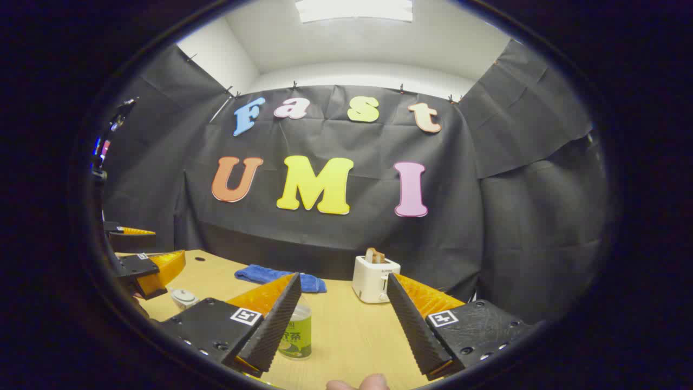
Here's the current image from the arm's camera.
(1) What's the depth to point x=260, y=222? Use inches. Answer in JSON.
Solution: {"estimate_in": 30.0}
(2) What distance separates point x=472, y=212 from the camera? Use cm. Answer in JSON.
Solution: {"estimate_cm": 72.3}
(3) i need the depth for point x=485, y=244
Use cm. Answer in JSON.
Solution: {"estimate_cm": 64.9}
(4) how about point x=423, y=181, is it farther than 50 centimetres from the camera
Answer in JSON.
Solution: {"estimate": true}
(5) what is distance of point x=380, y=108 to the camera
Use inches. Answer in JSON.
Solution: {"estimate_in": 39.4}
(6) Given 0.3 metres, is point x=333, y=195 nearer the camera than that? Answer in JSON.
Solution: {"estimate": false}
